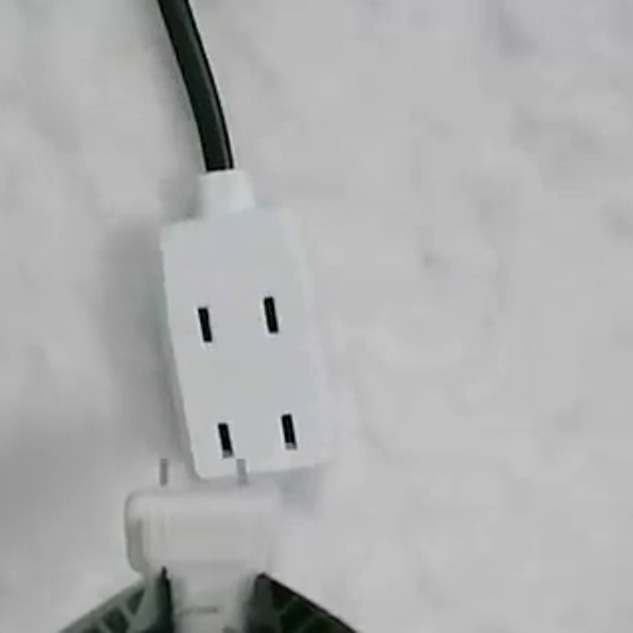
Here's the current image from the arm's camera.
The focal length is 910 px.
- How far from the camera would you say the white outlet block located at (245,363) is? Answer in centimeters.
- 17.4 cm.
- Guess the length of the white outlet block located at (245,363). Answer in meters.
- It measures roughly 0.059 m.
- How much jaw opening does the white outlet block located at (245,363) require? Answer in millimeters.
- Just about 28 mm.
